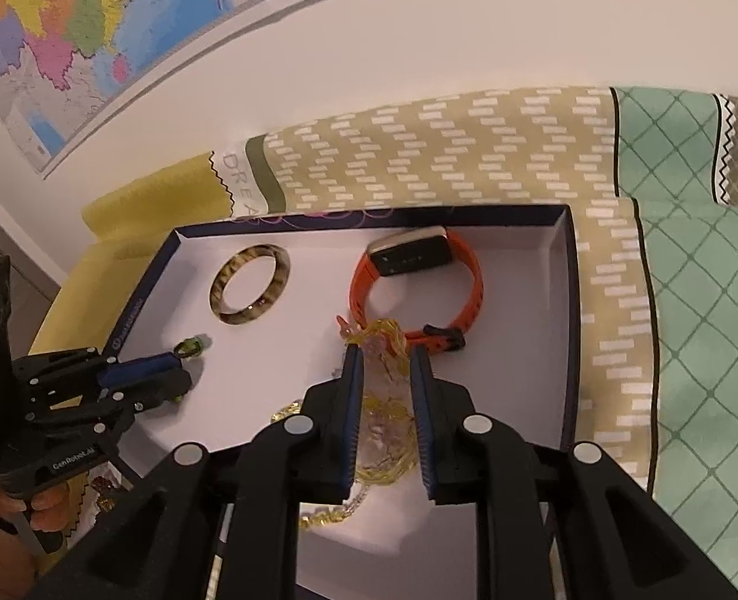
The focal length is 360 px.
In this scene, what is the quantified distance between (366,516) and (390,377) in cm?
6.3

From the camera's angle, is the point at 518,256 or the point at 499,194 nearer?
the point at 518,256

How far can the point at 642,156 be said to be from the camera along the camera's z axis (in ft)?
0.574

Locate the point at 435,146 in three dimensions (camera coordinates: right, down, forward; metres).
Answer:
(0.046, -0.106, 0.231)

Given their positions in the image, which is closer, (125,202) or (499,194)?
(499,194)

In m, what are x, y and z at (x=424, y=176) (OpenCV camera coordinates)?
(0.040, -0.090, 0.253)

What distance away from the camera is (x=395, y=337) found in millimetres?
157

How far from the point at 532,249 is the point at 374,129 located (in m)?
0.142

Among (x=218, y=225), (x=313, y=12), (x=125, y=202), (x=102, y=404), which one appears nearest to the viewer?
(x=102, y=404)

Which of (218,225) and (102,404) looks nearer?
(102,404)

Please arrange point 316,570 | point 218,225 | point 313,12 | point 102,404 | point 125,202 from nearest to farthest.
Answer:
1. point 316,570
2. point 102,404
3. point 313,12
4. point 218,225
5. point 125,202

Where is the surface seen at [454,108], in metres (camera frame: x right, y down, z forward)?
(0.055, -0.124, 0.208)

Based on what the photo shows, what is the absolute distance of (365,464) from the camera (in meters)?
0.138

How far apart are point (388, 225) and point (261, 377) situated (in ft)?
0.360

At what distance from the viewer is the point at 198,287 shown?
262 mm

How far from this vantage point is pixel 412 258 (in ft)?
0.604

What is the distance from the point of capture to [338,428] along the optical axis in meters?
0.083

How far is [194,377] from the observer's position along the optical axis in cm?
21.3

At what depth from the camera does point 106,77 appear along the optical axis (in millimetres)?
261

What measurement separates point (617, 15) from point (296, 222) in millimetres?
246

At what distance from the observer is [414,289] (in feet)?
0.615

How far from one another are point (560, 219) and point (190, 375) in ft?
0.767

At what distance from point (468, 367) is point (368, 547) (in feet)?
0.299
